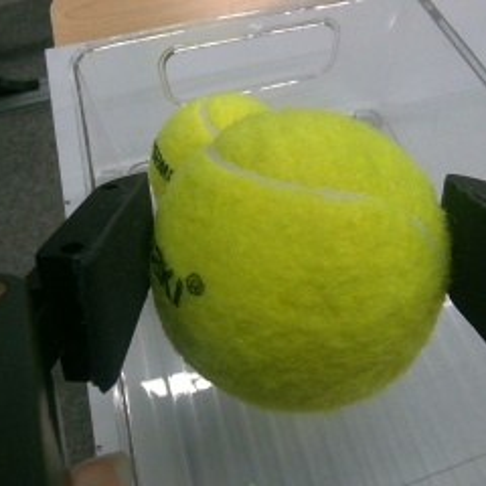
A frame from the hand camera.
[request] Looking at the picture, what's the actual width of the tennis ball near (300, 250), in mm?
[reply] Maybe 53 millimetres.
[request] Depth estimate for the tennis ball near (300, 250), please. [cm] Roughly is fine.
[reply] It's 7 centimetres away.
